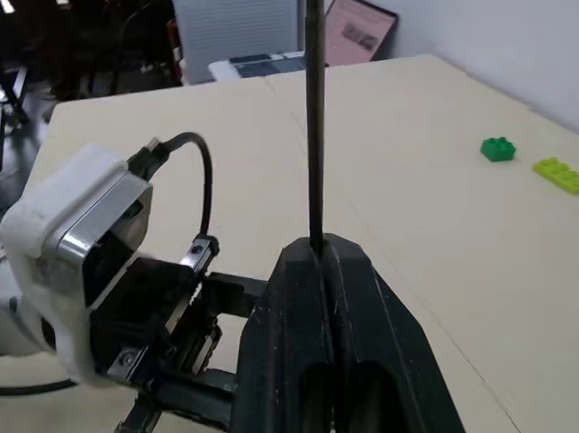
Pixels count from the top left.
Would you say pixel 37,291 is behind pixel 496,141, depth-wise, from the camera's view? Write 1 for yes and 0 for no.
0

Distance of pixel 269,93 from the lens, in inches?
Maybe 26.9 in.

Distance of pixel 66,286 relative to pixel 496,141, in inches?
Looks like 20.9 in.

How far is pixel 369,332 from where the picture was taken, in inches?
I'd say 2.5 in.

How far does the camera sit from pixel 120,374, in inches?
Pixel 120,374 sits about 5.7 in away.

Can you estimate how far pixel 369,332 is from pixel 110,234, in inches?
Roughly 4.4 in.

